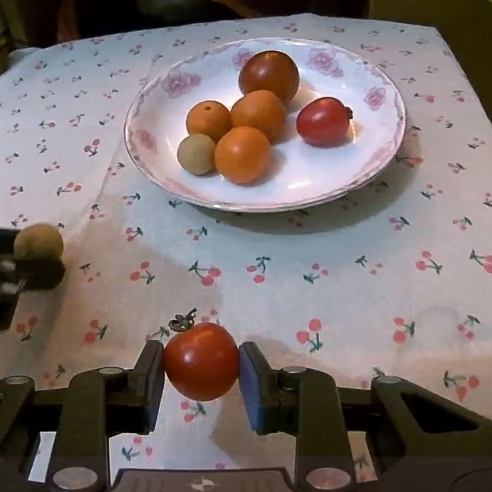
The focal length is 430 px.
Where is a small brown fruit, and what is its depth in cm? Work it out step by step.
Location: (195, 153)
Endpoints: (194, 175), (196, 133)
Size in the image = √((196 - 194)² + (175 - 133)²) = 42 px
Actual size ≈ 2.6 cm
Distance = focal length × actual size / size in the image = 430 × 2.6 / 42 = 26.6 cm
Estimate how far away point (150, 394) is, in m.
0.102
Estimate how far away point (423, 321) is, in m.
0.191
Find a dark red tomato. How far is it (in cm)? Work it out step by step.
Location: (269, 72)
Endpoints: (242, 66), (299, 85)
Size in the image = √((299 - 242)² + (85 - 66)²) = 60 px
Actual size ≈ 4.0 cm
Distance = focal length × actual size / size in the image = 430 × 4.0 / 60 = 28.7 cm
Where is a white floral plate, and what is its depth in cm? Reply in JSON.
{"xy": [370, 82], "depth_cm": 26.7}
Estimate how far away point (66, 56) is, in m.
0.424
